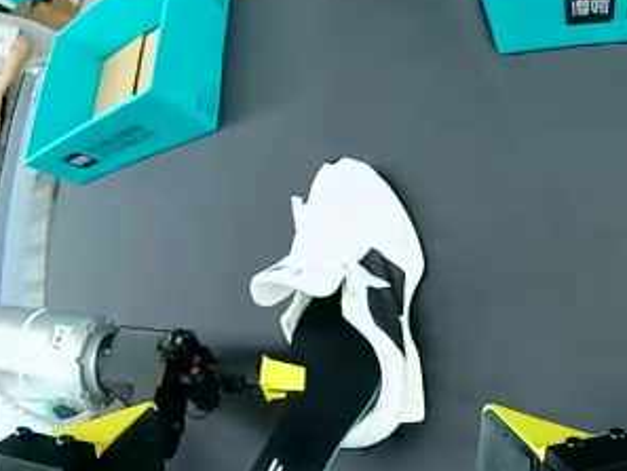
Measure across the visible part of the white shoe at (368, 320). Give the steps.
Real size ≈ 24.8 cm
Opposite edges: (295, 197), (423, 411)
Size in pixels = √((423 − 295)² + (411 − 197)²) = 249 px
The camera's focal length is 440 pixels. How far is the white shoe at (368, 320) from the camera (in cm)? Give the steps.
Depth = focal length × real size / size in pixels = 440 × 24.8 / 249 = 43.8 cm
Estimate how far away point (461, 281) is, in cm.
43.1
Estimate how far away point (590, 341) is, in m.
0.36
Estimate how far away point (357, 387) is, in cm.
36.3
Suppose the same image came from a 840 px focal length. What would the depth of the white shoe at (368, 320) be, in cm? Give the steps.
Depth = focal length × real size / size in pixels = 840 × 24.8 / 249 = 83.7 cm
